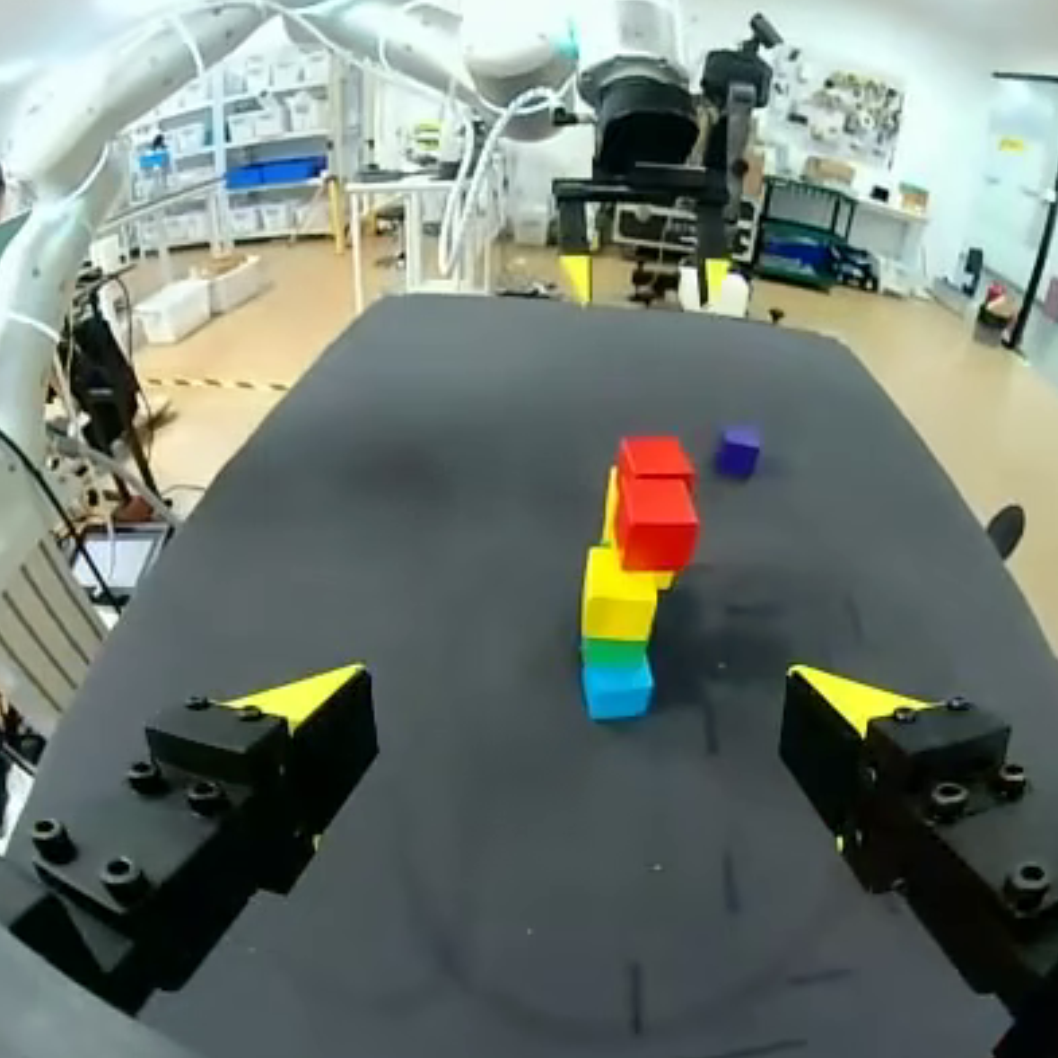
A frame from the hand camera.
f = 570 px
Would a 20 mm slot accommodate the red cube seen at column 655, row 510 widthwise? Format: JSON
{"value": false}

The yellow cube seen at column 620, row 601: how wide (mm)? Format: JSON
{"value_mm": 30}

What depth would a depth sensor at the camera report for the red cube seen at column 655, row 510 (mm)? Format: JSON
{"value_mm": 241}

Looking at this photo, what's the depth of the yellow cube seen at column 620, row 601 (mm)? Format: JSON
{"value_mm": 243}

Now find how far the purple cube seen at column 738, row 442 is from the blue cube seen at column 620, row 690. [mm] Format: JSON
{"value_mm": 256}

